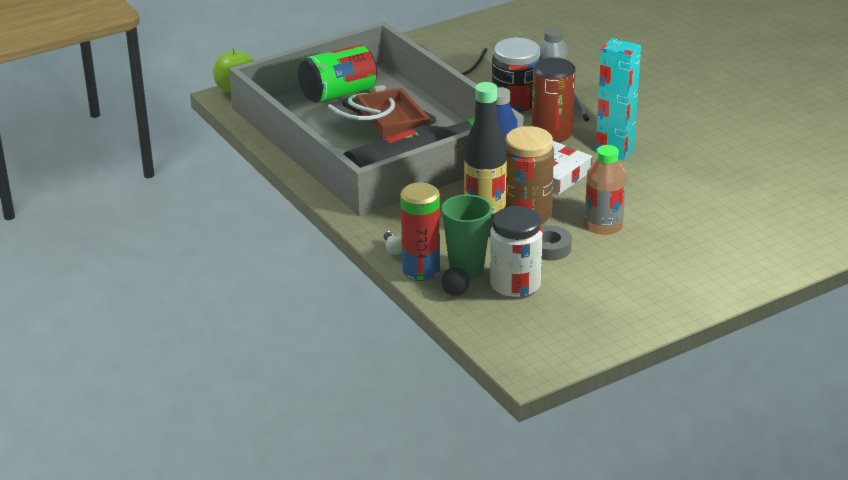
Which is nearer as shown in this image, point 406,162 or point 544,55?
point 406,162

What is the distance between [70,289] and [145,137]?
0.529 meters

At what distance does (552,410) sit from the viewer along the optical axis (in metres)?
3.492

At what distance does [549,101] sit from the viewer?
2.569m

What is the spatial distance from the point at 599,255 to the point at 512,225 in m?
0.193

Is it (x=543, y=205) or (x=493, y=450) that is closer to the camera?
(x=543, y=205)

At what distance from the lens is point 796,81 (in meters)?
2.773

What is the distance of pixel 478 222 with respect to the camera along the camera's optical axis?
7.354 ft

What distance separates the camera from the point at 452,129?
100.38 inches

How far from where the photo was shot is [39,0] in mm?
4139

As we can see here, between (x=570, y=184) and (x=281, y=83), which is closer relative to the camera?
(x=570, y=184)

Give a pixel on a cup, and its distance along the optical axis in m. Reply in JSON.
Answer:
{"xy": [467, 232], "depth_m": 2.248}

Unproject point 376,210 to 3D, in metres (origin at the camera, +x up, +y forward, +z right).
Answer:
(0.044, 2.454, -0.071)

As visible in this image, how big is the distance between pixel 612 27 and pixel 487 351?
981mm

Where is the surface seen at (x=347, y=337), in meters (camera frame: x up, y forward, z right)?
(-0.220, 3.715, -0.173)

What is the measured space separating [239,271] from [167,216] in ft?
1.052

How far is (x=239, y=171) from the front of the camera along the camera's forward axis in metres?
4.323

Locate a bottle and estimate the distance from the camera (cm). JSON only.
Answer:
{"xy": [605, 193], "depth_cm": 235.2}

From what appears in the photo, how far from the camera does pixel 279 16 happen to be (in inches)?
200.43
